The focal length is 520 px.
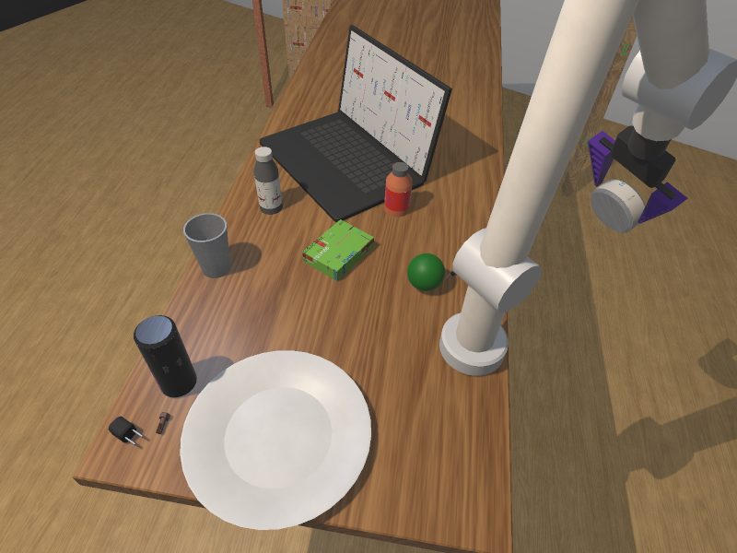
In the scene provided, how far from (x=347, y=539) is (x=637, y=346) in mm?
1210

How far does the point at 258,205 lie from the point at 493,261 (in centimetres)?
56.3

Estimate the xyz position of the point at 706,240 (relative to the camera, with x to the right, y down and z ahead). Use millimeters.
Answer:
(1466, -158, 2239)

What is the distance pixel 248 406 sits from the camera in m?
0.741

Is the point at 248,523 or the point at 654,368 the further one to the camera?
the point at 654,368

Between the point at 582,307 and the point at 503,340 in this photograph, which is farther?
the point at 582,307

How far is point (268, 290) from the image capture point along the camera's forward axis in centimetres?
89.2

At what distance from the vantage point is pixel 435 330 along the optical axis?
84.6 centimetres

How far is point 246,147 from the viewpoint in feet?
8.532

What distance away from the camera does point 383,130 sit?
1.145 meters

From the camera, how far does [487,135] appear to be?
48.71 inches

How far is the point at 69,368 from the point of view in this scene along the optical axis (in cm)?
172.7

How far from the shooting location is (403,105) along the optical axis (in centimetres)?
107.0

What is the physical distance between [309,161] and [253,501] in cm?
71.6

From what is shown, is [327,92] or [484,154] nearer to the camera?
[484,154]

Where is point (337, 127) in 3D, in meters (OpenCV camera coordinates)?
(-0.073, -0.351, 1.217)

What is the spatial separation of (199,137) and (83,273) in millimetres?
977

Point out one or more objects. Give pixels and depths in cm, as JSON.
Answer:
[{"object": "laptop", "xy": [366, 131], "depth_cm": 119.9}, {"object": "can", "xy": [166, 355], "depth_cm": 67.3}, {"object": "bottle", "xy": [267, 182], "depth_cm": 96.5}, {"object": "box", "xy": [338, 250], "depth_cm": 92.5}]
